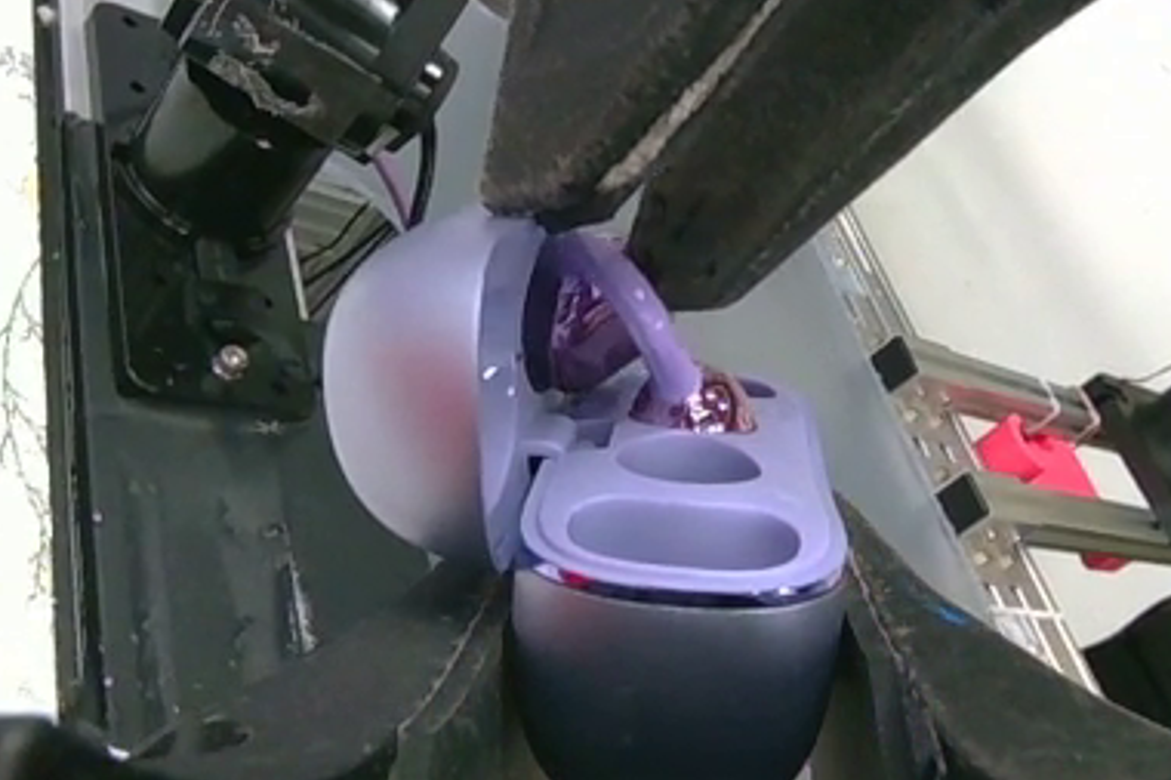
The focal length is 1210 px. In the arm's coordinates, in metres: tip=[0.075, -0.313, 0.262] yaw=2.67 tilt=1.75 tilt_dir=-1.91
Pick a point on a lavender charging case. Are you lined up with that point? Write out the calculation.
Lavender charging case: pixel (639, 571)
Going straight down, the gripper lands at: (682, 505)
Gap right in the image ≈ -0.025 m
Gap up in the image ≈ -0.045 m
Image right, in the arm's axes = (cos(yaw), sin(yaw)) = (cos(2.67), sin(2.67)) = (-0.891, 0.454)
Image up, in the arm's axes = (-sin(yaw), cos(yaw)) = (-0.454, -0.891)
Move = gap right * image right + gap up * image up = -0.025 * (-0.891, 0.454) + (-0.045) * (-0.454, -0.891) = (0.043, 0.029) m
New position = tip + move = (0.075, -0.313) + (0.043, 0.029) = (0.118, -0.284) m
Distance to move = sqrt(0.043^2 + 0.029^2) = 0.052 m
Lined up (within 0.02 m)? 0.052 >= 0.02, so no
